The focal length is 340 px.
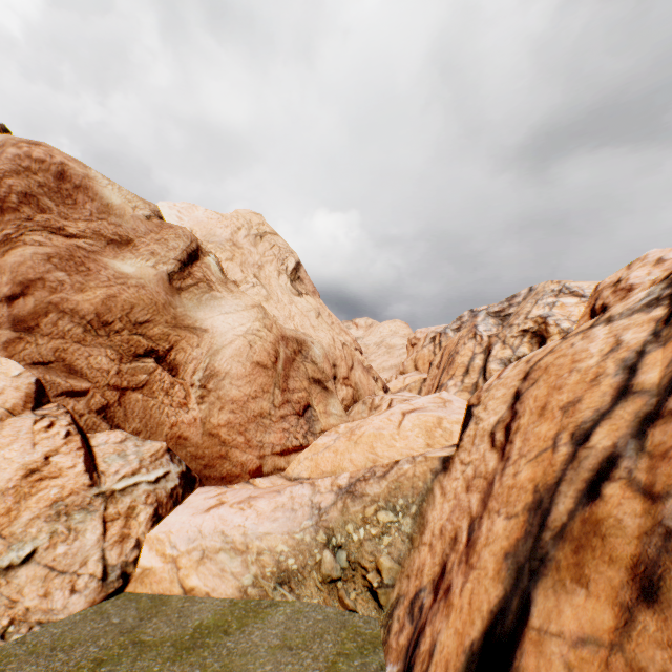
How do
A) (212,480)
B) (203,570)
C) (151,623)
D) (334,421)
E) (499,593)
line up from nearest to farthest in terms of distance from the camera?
(499,593), (151,623), (203,570), (212,480), (334,421)

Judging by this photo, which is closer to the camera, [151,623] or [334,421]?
[151,623]

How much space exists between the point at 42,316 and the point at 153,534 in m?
7.49

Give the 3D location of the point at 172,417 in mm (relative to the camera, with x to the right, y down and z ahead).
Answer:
(-5607, 2795, 11539)

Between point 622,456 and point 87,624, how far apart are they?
9.91 meters

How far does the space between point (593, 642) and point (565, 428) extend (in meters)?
2.47

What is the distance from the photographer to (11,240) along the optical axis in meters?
10.8

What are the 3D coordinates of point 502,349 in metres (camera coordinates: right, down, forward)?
(11.62, 0.92, 23.47)

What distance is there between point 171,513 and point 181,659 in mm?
4602

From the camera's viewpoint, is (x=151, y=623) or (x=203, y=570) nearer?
(x=151, y=623)

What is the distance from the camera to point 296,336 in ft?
53.3

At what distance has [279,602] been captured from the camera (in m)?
7.90

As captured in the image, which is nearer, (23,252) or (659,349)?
(659,349)

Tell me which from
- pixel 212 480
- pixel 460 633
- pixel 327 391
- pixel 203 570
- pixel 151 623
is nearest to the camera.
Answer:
pixel 460 633

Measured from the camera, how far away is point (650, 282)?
6.75 metres

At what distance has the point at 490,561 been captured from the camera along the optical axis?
4.37 metres

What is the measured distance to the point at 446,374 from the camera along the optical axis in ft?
92.0

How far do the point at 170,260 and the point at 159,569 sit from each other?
10.3 metres

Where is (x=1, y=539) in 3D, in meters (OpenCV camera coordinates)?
(-7.20, 4.37, 7.23)

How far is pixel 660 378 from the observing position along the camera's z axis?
3.63m

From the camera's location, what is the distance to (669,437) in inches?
116

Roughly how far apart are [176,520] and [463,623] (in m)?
8.38

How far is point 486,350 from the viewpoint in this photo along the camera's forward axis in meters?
24.8
